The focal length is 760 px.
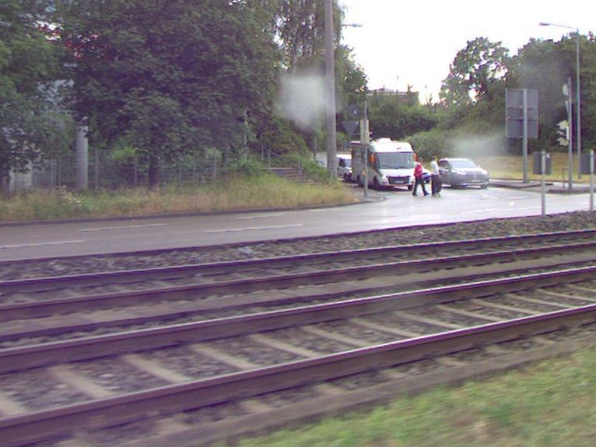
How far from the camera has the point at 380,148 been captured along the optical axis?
50.1 metres

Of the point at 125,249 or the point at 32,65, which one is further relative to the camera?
the point at 32,65

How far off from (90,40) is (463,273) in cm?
2355

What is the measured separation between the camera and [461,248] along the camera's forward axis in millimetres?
12367

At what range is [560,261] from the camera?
467 inches

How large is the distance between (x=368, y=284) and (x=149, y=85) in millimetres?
17437

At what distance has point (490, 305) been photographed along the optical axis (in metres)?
8.67

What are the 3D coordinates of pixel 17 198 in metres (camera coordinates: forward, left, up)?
(20.36, 7.79, 0.61)

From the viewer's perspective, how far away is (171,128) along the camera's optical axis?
24.5 m

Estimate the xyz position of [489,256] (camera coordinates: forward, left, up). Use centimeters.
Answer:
(1257, -289, -46)

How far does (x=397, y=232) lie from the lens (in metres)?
14.5

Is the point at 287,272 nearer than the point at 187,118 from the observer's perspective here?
Yes

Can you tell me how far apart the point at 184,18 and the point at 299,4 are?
21677 millimetres

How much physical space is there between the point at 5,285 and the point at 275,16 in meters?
40.0

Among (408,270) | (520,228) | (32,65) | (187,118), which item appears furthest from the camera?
(187,118)

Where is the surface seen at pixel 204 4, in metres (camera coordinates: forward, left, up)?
(25.91, 3.20, 7.30)

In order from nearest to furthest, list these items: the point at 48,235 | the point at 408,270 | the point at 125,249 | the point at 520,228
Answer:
the point at 408,270, the point at 125,249, the point at 48,235, the point at 520,228

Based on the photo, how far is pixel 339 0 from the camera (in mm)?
52329

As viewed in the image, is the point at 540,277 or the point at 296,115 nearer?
the point at 540,277

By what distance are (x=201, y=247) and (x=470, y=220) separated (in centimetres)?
700

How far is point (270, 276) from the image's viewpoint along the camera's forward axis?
32.0 ft

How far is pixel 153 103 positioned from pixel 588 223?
45.2 ft

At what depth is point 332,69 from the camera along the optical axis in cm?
4977
